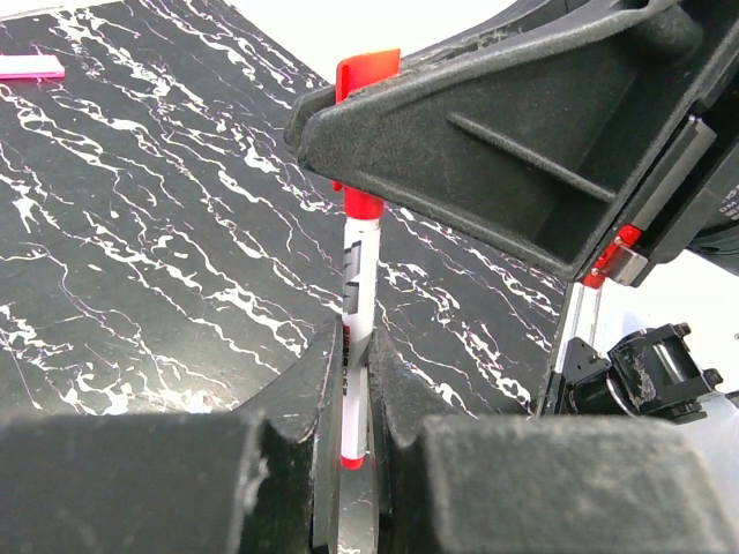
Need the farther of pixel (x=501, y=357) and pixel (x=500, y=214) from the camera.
Pixel (x=501, y=357)
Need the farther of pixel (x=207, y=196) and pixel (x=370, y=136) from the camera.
Pixel (x=207, y=196)
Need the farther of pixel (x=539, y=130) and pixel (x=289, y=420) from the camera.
Pixel (x=539, y=130)
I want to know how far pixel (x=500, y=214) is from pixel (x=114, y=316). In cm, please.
32.5 cm
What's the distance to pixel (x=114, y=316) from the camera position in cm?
34.8 cm
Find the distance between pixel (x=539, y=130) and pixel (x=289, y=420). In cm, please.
9.2 cm
